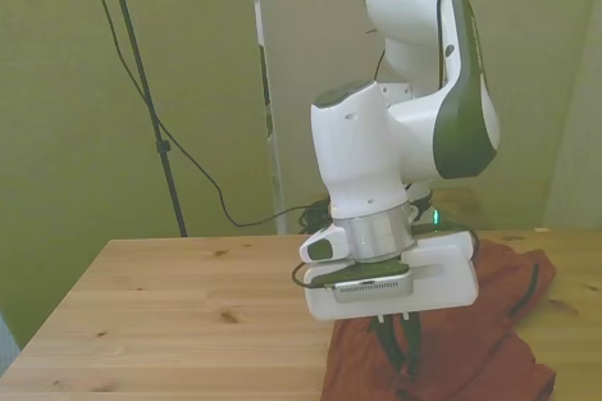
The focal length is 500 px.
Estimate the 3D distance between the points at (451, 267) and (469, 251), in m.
0.026
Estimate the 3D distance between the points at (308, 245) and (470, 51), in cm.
28.2
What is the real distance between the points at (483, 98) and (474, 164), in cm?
7.0
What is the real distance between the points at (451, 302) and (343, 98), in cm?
24.5
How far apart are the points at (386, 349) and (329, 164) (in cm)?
23.3
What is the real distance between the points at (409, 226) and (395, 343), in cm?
15.3
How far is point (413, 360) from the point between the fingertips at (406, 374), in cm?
3.1
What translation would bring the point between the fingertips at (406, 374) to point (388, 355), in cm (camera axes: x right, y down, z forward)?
-2.4, -2.6, -1.5
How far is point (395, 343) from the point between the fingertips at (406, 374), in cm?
4.5
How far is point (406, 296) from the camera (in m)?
0.567
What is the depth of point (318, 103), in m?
0.512
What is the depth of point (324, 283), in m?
0.597
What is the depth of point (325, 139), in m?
0.508
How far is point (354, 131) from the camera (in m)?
0.496
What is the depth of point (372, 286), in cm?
57.6
